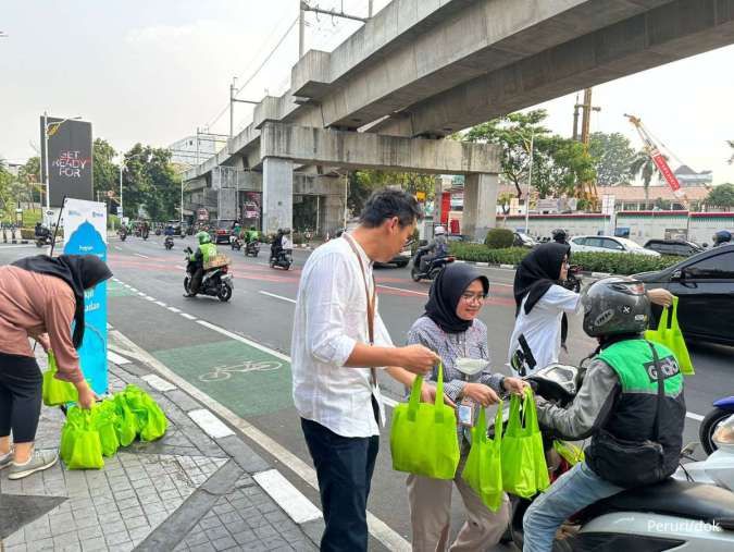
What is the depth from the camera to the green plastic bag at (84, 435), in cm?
363.5
